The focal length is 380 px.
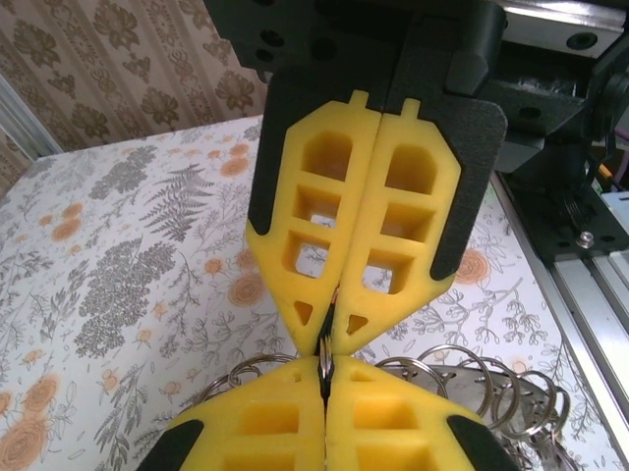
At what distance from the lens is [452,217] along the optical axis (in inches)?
3.33

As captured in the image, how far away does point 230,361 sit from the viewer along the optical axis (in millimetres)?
322

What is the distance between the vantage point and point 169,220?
0.474m

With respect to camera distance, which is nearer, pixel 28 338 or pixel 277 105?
pixel 277 105

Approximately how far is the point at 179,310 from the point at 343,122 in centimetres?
33.4

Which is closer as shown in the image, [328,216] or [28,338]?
[328,216]

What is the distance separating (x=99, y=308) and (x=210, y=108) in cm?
41.0

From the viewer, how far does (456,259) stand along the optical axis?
0.086 metres

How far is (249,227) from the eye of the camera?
0.091 m

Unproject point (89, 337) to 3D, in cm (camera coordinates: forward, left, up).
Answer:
(37.1, 22.3, -9.9)

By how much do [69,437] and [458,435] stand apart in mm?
357

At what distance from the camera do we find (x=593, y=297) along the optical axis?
0.296 metres

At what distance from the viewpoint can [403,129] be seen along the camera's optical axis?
3.26 inches

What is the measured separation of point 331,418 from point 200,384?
0.931 ft

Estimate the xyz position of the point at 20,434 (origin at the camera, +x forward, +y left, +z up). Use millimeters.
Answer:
(316, 247, -165)

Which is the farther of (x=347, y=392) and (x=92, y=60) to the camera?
(x=92, y=60)

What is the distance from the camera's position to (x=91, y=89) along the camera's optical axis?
649 millimetres
